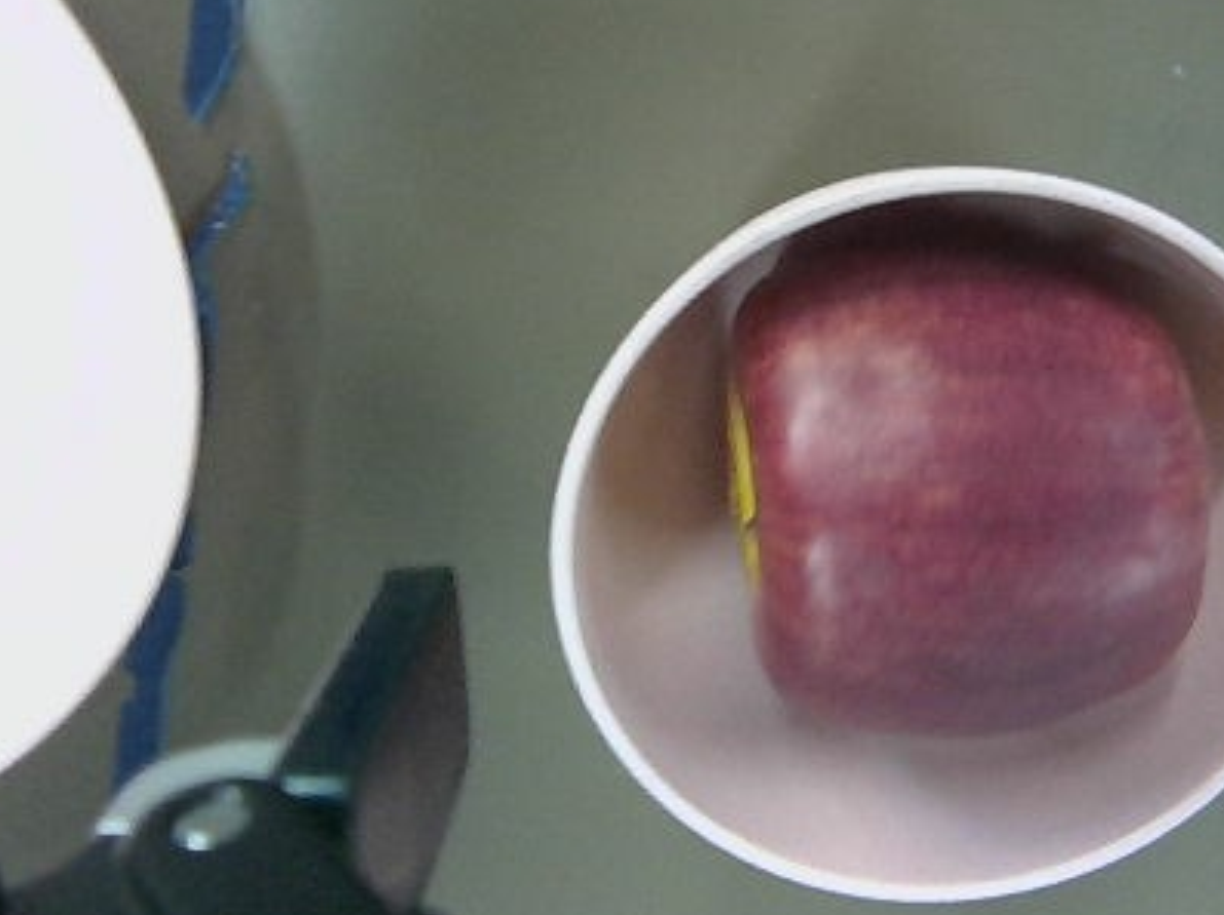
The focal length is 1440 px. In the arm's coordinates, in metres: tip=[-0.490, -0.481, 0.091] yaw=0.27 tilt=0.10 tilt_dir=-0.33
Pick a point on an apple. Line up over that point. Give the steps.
Apple: pixel (969, 439)
Spot straight below the gripper: (851, 465)
Gap right in the image ≈ 0.017 m
Gap up in the image ≈ 0.002 m
Image right, in the arm's axes = (cos(yaw), sin(yaw)) = (cos(0.27), sin(0.27)) = (0.964, 0.267)
Image up, in the arm's axes = (-sin(yaw), cos(yaw)) = (-0.267, 0.964)
Move = gap right × image right + gap up × image up = 0.017 × (0.964, 0.267) + 0.002 × (-0.267, 0.964) = (0.016, 0.006) m
Goal = tip + move = (-0.490, -0.481) + (0.016, 0.006) = (-0.474, -0.475) m
Distance to move = √(0.016² + 0.006²) = 0.017 m
Lined up before moving (within 0.02 m)? 0.017 < 0.02, so yes
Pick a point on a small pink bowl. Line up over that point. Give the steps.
Small pink bowl: pixel (889, 817)
Spot straight below the gripper: (851, 465)
Gap right in the image ≈ 0.008 m
Gap up in the image ≈ -0.073 m
Image right, in the arm's axes = (cos(yaw), sin(yaw)) = (cos(0.27), sin(0.27)) = (0.964, 0.267)
Image up, in the arm's axes = (-sin(yaw), cos(yaw)) = (-0.267, 0.964)
Move = gap right × image right + gap up × image up = 0.008 × (0.964, 0.267) + (-0.073) × (-0.267, 0.964) = (0.027, -0.068) m
Goal = tip + move = (-0.490, -0.481) + (0.027, -0.068) = (-0.463, -0.549) m
Distance to move = √(0.027² + (-0.068)²) = 0.073 m
Lined up before moving (within 0.02 m)? 0.073 ≥ 0.02, so no
